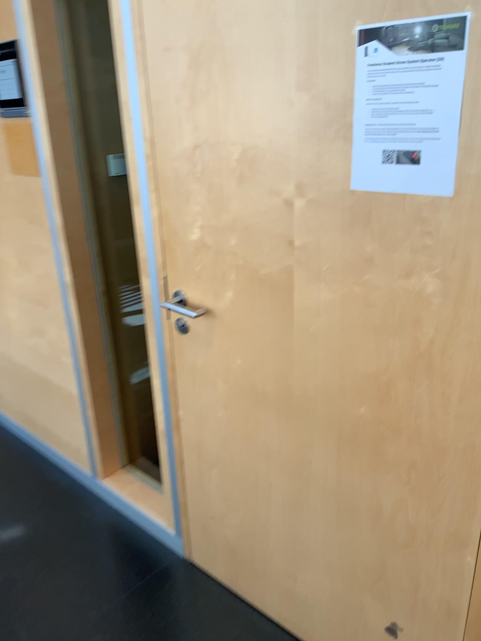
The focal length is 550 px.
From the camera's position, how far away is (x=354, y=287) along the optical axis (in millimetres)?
1183

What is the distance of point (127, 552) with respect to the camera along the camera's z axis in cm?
207

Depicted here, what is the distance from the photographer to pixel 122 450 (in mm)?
2446

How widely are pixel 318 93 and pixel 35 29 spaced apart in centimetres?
112

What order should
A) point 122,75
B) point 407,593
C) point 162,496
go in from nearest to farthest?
point 407,593 < point 122,75 < point 162,496

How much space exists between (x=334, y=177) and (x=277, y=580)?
125cm

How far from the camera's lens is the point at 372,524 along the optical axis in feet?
4.47

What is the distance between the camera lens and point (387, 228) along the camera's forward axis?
3.56 feet

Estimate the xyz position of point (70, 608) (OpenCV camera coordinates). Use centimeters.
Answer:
(-57, 97, 184)

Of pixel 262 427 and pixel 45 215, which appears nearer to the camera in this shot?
pixel 262 427

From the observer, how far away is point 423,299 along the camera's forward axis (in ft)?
3.55

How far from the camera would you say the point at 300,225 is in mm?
1236

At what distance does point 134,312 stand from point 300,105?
1.39 meters

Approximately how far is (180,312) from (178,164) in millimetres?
440

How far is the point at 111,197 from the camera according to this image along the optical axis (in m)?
2.10

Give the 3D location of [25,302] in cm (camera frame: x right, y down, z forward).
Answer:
(-100, -8, 252)

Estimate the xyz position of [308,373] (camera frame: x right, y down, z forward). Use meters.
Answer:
(0.17, 0.13, 1.36)

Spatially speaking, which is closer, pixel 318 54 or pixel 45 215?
pixel 318 54

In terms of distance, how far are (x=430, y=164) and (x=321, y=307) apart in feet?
1.34

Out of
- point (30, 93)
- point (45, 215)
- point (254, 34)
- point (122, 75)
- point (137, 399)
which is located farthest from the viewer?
point (137, 399)

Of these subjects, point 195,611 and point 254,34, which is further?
point 195,611

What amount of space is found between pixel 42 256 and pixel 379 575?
1720 millimetres

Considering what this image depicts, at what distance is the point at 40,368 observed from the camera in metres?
2.54
